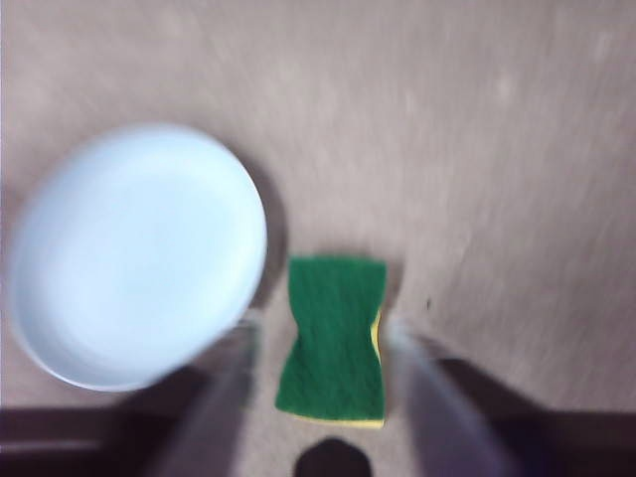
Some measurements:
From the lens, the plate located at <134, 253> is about 35 cm away.
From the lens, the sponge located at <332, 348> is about 28 cm away.
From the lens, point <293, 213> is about 35 cm away.
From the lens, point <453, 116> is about 36 cm away.
